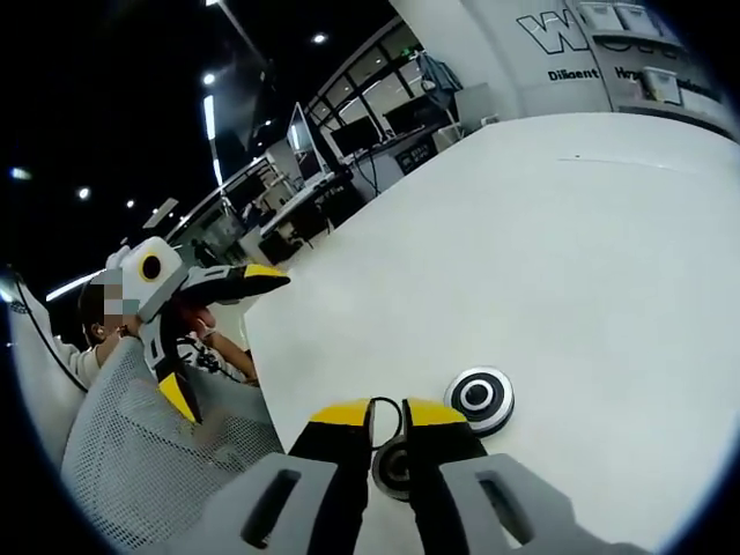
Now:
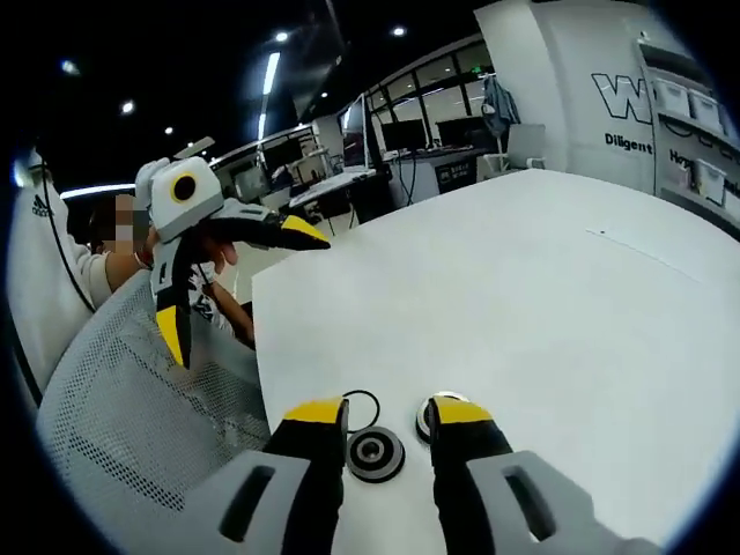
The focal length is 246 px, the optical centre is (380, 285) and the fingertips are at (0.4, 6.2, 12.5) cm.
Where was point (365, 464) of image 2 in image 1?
[396, 483]
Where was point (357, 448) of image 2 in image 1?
[387, 465]
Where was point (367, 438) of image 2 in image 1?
[395, 452]
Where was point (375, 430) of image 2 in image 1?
[402, 440]
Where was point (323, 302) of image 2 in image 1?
[316, 316]
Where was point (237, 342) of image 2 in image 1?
[242, 385]
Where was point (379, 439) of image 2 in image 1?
[407, 450]
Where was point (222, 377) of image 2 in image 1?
[242, 427]
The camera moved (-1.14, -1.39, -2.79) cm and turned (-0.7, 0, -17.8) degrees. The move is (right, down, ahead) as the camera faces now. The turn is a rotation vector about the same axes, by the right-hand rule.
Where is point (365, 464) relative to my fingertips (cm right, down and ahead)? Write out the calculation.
In image 1: (396, 483)
Lens distortion: too large to triangulate
Depth: about 13.2 cm
Right of the camera: about -1.0 cm
Down from the camera: about 11.9 cm
Offset = (right, down, depth) - fingertips = (-1.0, 11.9, 13.2) - (0.4, 6.2, 12.5) = (-1.4, 5.7, 0.7) cm
If I closed now, would that point be between the fingertips? no
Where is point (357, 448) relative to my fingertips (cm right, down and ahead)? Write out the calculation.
In image 1: (387, 465)
Lens distortion: too large to triangulate
Depth: about 14.3 cm
Right of the camera: about -1.6 cm
Down from the camera: about 11.3 cm
Offset = (right, down, depth) - fingertips = (-1.6, 11.3, 14.3) - (0.4, 6.2, 12.5) = (-2.0, 5.1, 1.8) cm
If I closed now, would that point be between the fingertips? no
